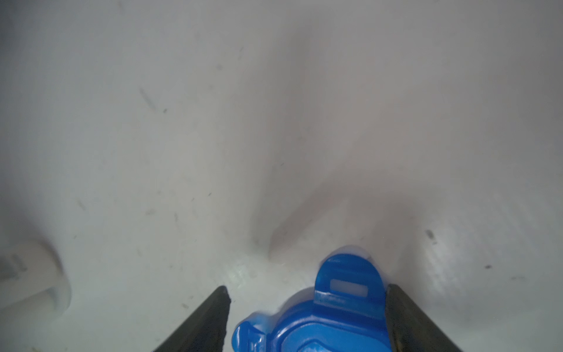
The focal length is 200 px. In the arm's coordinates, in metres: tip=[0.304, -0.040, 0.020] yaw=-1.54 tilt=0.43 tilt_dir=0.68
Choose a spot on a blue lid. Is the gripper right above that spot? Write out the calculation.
Blue lid: pixel (339, 321)
Going straight down, the gripper lands at: (303, 284)
Error right in the image ~ 0.019 m
Error up in the image ~ -0.009 m
Image right, in the arm's axes = (cos(yaw), sin(yaw)) = (cos(-1.54), sin(-1.54)) = (0.031, -1.000)
Image up, in the arm's axes = (-sin(yaw), cos(yaw)) = (1.000, 0.031)
Move = error right * image right + error up * image up = 0.019 * (0.031, -1.000) + (-0.009) * (1.000, 0.031) = (-0.008, -0.019) m
Goal = tip + move = (0.304, -0.040) + (-0.008, -0.019) = (0.296, -0.059) m
Distance to move = sqrt((-0.008)**2 + (-0.019)**2) = 0.021 m
Lined up (within 0.02 m)? 0.021 >= 0.02, so no
